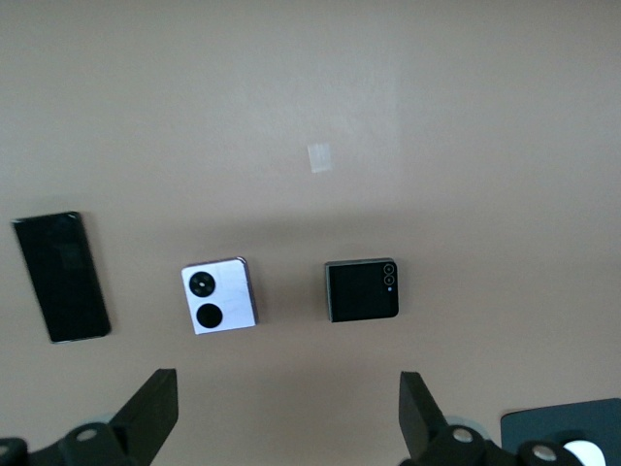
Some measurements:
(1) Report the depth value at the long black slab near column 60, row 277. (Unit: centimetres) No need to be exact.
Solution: around 44 centimetres
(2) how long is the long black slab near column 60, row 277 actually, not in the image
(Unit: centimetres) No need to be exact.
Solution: around 15 centimetres
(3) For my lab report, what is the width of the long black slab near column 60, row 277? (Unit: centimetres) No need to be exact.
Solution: around 8 centimetres
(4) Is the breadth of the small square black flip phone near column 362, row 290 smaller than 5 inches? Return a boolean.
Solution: true
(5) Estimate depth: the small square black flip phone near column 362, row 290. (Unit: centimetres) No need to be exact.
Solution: around 44 centimetres
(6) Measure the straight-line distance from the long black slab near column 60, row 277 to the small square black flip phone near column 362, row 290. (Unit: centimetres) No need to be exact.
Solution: around 36 centimetres
